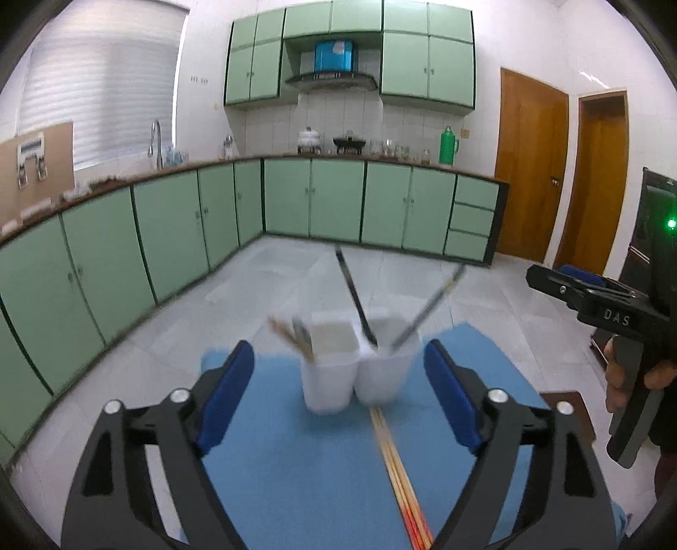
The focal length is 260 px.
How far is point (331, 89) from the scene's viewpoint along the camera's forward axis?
7.057ft

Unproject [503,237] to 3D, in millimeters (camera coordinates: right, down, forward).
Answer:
(1799, -441, 2435)

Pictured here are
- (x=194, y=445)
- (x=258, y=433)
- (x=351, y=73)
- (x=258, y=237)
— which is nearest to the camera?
(x=194, y=445)

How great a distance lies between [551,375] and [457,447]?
120.4 cm

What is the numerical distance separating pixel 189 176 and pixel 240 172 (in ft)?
2.03

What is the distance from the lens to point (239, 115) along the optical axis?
236.8 centimetres

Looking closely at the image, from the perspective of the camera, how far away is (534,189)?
6.888 feet

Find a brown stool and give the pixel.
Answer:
(581, 414)

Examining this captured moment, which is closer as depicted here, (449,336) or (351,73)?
(449,336)

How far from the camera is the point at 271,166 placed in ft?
7.08

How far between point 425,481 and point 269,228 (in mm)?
2478

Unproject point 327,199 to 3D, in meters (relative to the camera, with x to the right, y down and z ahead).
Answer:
(-0.107, -0.675, 2.183)

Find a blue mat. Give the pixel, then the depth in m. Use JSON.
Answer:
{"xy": [330, 474], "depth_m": 0.251}

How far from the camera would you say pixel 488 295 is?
1.68 meters

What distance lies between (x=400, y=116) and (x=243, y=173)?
1586 millimetres

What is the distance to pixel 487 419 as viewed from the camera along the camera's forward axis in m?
0.07

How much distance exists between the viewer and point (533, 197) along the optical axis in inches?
84.34

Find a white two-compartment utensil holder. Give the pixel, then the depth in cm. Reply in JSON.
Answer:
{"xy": [352, 368], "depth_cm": 28.2}

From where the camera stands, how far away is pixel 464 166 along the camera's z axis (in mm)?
2229

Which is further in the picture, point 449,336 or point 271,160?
point 271,160
